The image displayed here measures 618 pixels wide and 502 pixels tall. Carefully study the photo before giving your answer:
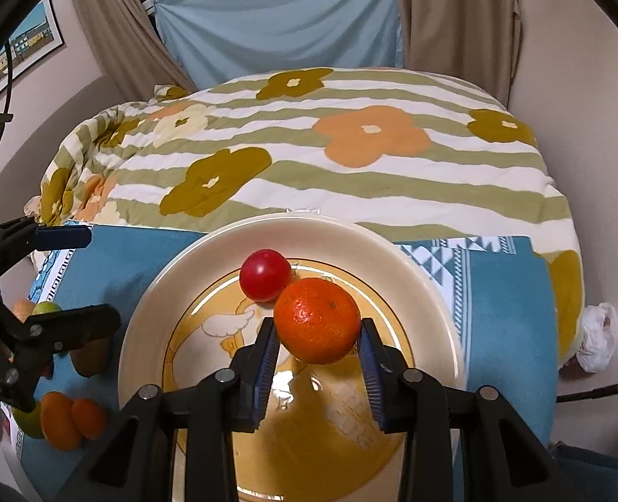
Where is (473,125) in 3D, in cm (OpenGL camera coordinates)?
(44.3, 34.9, -54.7)

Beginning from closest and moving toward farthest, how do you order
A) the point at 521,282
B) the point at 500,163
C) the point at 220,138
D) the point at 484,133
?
the point at 521,282 < the point at 500,163 < the point at 484,133 < the point at 220,138

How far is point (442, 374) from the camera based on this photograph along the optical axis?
0.10 m

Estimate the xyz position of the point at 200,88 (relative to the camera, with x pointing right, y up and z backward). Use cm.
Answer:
(-67.7, 101.0, -128.1)

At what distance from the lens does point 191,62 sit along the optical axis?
1119mm

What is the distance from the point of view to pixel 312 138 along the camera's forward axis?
0.59 metres

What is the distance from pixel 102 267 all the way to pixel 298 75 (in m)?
0.96

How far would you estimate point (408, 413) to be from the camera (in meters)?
0.06

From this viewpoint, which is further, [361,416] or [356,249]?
[356,249]

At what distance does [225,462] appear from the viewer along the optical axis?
4.1cm

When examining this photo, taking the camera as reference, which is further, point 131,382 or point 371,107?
point 371,107

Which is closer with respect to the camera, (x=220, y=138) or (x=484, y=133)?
(x=484, y=133)

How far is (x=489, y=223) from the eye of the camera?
373mm

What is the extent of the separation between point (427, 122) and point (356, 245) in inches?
23.94

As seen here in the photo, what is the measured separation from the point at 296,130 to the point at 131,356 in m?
0.63

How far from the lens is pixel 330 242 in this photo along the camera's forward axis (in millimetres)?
164

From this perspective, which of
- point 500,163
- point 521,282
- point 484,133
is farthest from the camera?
point 484,133

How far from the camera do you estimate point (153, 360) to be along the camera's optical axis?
0.14 metres

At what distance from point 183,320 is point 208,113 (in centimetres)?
91.3

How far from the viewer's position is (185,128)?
2.600 feet

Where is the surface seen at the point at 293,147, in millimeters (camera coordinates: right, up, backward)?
(-39, 247, -586)

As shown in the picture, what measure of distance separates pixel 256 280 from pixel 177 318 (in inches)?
2.84

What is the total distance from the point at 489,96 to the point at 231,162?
36.98 inches
